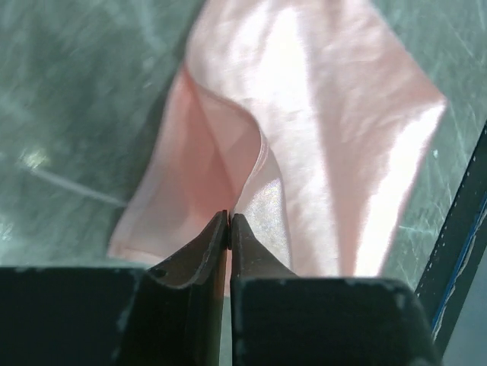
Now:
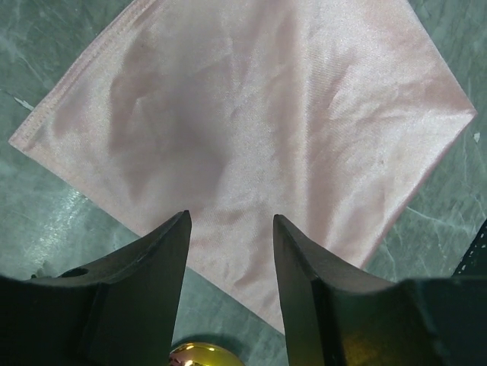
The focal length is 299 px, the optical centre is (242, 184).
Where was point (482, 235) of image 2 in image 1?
[442, 236]
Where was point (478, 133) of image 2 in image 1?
[436, 150]
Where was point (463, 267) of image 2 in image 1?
[430, 265]
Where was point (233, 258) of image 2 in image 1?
hidden
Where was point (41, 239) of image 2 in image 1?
hidden
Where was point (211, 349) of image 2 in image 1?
out of view
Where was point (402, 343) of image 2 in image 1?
on the gripper
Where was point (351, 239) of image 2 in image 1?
[347, 257]
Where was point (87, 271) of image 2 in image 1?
on the gripper
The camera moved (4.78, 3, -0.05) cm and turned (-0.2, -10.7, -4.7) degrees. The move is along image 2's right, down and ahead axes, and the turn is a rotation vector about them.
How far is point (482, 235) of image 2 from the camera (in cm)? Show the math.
Same point in image 1: (442, 236)
Lens distortion: small
Without the rotation = (442, 236) rotated by (0.2, 10.7, 4.7) degrees = (529, 265)
Shift in x = 529 - 482 = 47 px
Pixels from centre = 529 - 242 = 287 px
Depth = (focal length × move right - pixels from centre × move ahead) / shift = (299 × 4.78 - 287 × (-0.05)) / 47 = (1429.22 - (-14.35)) / 47 = 1443.57 / 47 = 30.7 cm
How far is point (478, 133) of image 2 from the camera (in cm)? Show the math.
Same point in image 1: (436, 150)
Lens distortion: small
Without the rotation = (436, 150) rotated by (0.2, 10.7, 4.7) degrees = (530, 165)
Shift in x = 530 - 478 = 52 px
Pixels from centre = 530 - 242 = 288 px
Depth = (focal length × move right - pixels from centre × move ahead) / shift = (299 × 4.78 - 288 × (-0.05)) / 52 = (1429.22 - (-14.4)) / 52 = 1443.62 / 52 = 27.8 cm
